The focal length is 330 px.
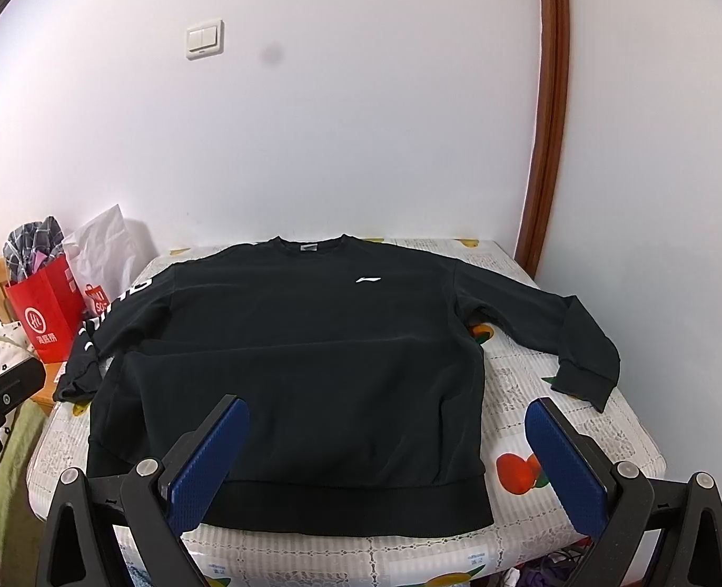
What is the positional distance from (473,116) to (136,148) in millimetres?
811

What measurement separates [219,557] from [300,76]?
31.14 inches

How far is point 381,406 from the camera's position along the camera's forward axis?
0.341 metres

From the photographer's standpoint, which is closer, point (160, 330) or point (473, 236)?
point (160, 330)

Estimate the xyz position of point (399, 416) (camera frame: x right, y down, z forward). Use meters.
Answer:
(0.040, 0.131, 0.326)

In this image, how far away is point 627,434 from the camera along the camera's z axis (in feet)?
0.940

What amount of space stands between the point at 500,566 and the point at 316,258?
61.5 cm

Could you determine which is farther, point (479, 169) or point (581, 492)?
point (479, 169)

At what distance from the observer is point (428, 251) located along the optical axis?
0.725 m

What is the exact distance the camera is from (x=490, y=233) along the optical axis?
0.795 meters

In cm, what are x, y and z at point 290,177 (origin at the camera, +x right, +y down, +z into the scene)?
(-16.1, -26.2, 69.3)

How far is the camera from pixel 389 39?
21.13 inches

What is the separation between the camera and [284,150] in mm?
659

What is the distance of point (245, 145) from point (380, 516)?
0.720 m

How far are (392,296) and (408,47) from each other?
0.537 metres

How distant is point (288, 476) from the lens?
27.4cm

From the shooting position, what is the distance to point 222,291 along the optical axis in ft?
1.827

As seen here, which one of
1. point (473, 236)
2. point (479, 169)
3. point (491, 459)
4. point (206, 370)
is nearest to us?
point (491, 459)

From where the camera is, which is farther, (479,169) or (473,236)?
(473,236)

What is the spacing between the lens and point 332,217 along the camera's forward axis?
75.0cm

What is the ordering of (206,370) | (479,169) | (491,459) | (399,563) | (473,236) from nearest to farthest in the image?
(399,563) → (491,459) → (206,370) → (479,169) → (473,236)

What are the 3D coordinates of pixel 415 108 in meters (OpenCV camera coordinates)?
(0.111, -0.408, 0.625)

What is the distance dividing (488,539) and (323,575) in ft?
0.511
